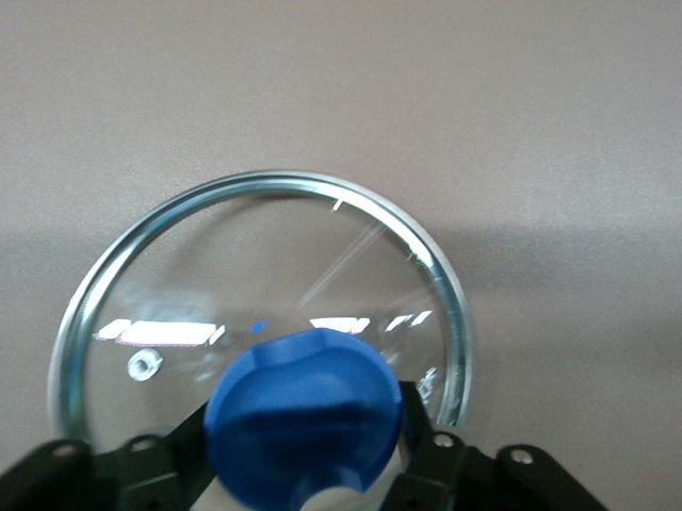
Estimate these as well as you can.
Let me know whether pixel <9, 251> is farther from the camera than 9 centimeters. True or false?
true
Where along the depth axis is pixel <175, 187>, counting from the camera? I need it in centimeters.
Approximately 19.0 centimeters.
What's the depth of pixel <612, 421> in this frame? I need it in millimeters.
I'd say 200 millimeters.
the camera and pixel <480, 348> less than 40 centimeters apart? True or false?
true
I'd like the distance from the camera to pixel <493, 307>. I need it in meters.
The depth is 0.196 meters.
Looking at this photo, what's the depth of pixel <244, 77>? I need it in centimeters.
I'd estimate 18.9 centimeters.
